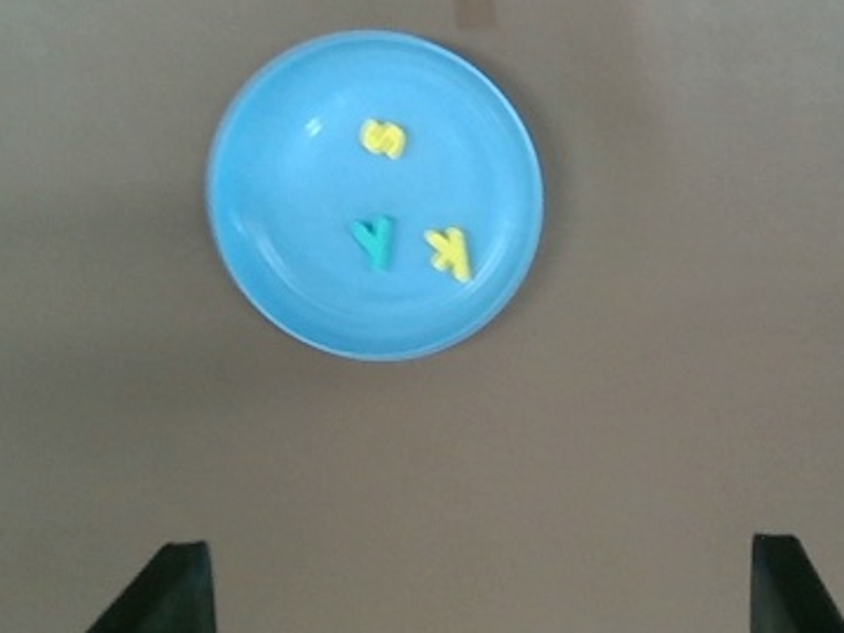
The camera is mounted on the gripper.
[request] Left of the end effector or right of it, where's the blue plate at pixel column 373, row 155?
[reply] Left
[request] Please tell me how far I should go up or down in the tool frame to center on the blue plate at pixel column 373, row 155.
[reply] Up: 6.2 centimetres
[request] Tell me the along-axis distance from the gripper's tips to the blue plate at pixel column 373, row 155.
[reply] Approximately 40.1 centimetres
